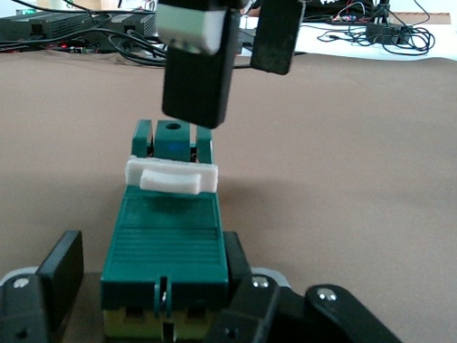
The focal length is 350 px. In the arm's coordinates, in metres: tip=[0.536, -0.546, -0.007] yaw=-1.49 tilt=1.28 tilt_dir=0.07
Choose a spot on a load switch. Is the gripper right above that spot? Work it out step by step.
Load switch: pixel (167, 225)
Spot straight below the gripper: (157, 262)
Gap right in the picture ≈ 0.005 m
Gap up in the picture ≈ -0.012 m (as if seen from straight overhead; perspective puts the point's pixel above the landing spot)
Picture right, in the arm's axes = (cos(yaw), sin(yaw)) = (cos(-1.49), sin(-1.49)) = (0.081, -0.997)
Picture up, in the arm's axes = (-sin(yaw), cos(yaw)) = (0.997, 0.081)
Move = gap right × picture right + gap up × picture up = 0.005 × (0.081, -0.997) + (-0.012) × (0.997, 0.081) = (-0.012, -0.006) m
Target = tip + move = (0.536, -0.546) + (-0.012, -0.006) = (0.524, -0.552) m
Length of the move = √((-0.012)² + (-0.006)²) = 0.013 m
Lined up (within 0.02 m)? 0.013 < 0.02, so yes
